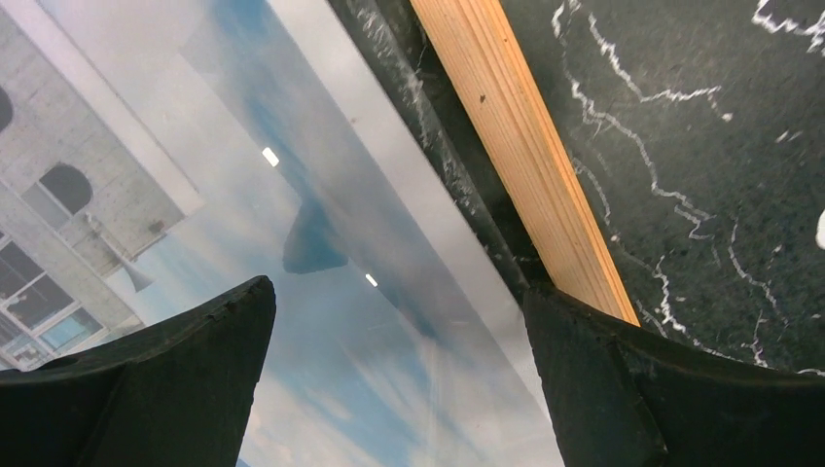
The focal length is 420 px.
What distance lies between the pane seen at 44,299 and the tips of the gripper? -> around 15.9 cm
